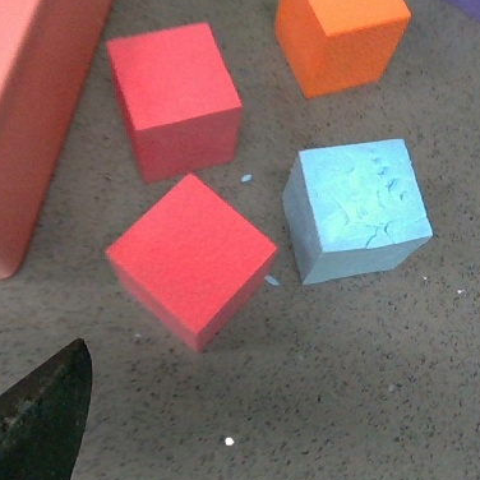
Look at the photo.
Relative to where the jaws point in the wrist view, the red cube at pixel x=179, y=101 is 0.011 m up.
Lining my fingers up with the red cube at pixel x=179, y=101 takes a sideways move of 0.048 m to the left.
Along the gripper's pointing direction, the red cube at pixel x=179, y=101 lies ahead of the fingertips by 0.202 m.
